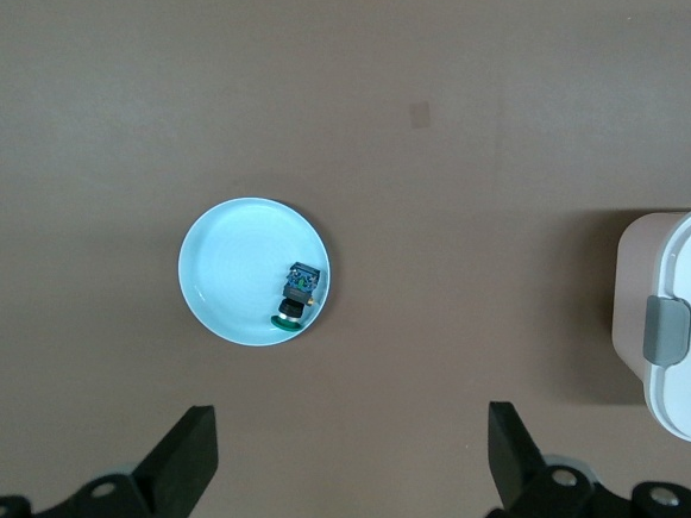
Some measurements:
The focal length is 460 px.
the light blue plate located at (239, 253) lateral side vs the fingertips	Left
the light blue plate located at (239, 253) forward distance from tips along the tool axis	16.0 inches
